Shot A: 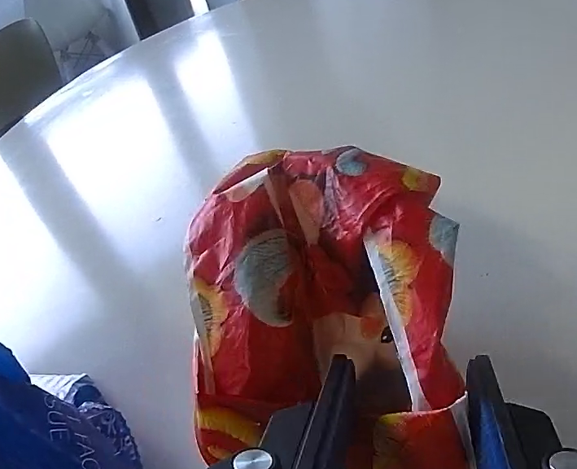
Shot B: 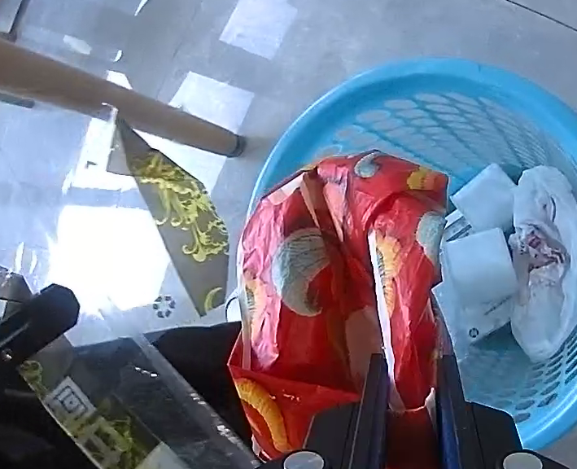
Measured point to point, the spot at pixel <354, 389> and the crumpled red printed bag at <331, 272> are three centimetres apart.
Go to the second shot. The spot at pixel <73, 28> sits one hundred twelve centimetres from the camera.
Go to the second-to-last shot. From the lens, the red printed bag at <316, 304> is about twelve centimetres away.
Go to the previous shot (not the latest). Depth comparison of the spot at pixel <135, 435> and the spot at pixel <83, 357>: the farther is the spot at pixel <83, 357>.
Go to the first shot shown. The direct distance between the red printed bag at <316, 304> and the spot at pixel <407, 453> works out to four centimetres.
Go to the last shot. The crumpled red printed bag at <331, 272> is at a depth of fourteen centimetres.
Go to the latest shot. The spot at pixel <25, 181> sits one hundred twenty-five centimetres from the camera.
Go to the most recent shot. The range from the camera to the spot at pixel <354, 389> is thirteen centimetres.
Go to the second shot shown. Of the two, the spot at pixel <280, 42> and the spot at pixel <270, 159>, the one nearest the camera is the spot at pixel <270, 159>.
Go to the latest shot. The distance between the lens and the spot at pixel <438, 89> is thirty-one centimetres.
